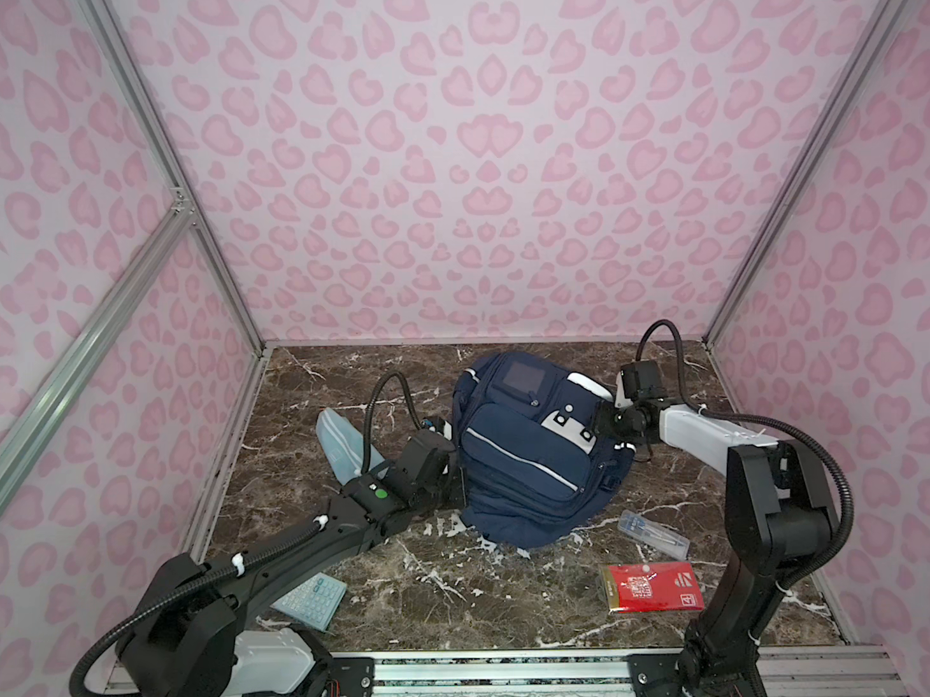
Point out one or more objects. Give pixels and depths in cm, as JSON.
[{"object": "aluminium diagonal frame bar", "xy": [179, 214], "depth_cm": 91.3}]
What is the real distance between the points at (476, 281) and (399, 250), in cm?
19.5
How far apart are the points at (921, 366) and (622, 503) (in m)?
0.512
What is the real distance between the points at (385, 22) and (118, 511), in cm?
91.0
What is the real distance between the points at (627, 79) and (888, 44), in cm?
38.8
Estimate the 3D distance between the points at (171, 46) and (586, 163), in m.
0.741
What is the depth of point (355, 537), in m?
0.549
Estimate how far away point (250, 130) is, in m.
0.871
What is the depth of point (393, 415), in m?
1.088
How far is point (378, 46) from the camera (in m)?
0.786
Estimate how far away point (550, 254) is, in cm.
107.3
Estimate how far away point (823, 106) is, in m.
0.841
